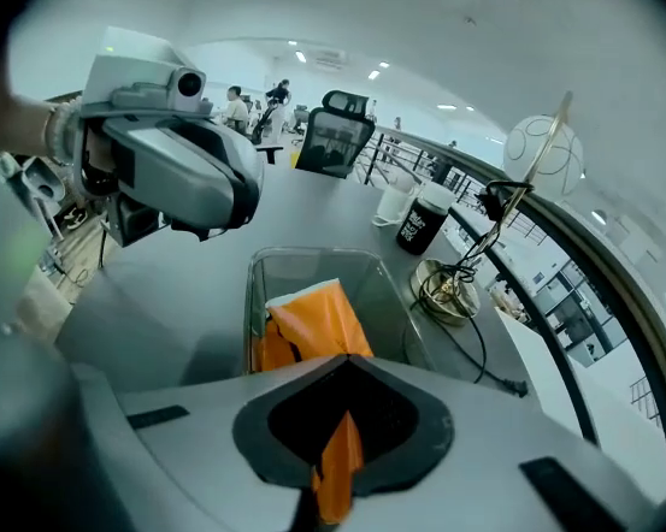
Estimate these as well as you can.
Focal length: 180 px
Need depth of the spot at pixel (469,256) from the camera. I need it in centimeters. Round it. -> Looks like 26 cm.
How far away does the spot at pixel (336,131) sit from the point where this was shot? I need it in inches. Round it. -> Close to 42 in.
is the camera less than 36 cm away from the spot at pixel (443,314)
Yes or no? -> yes
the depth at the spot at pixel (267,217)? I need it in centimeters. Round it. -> It's about 39 cm away.
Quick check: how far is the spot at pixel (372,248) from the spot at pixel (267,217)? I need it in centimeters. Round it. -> approx 24 cm
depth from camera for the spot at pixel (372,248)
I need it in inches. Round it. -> I'd say 15 in.
